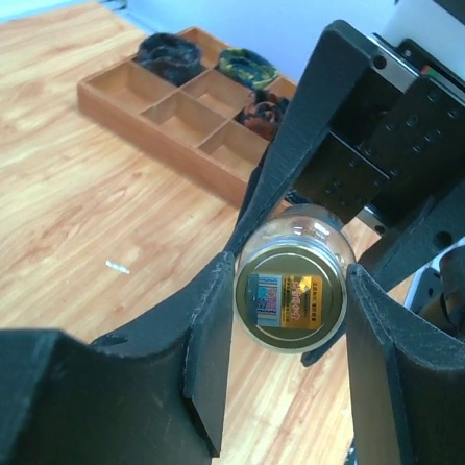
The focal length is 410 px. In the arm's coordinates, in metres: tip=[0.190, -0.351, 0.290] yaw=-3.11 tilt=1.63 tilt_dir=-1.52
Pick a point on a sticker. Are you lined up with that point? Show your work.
Sticker: pixel (289, 300)
Where the gripper would land if lowered vertically: (292, 269)
Gap right in the picture ~ 0.000 m
Gap up in the picture ~ -0.014 m
Picture right, in the arm's axes = (cos(yaw), sin(yaw)) = (cos(-3.11), sin(-3.11)) = (-1.000, -0.032)
Picture up, in the arm's axes = (-sin(yaw), cos(yaw)) = (0.032, -1.000)
Move = gap right * picture right + gap up * picture up = 0.000 * (-1.000, -0.032) + (-0.014) * (0.032, -1.000) = (0.000, 0.014) m
New position = tip + move = (0.190, -0.351) + (0.000, 0.014) = (0.190, -0.337) m
Distance to move = sqrt(0.000**2 + 0.014**2) = 0.014 m
Lined up (within 0.02 m)? 0.014 < 0.02, so yes
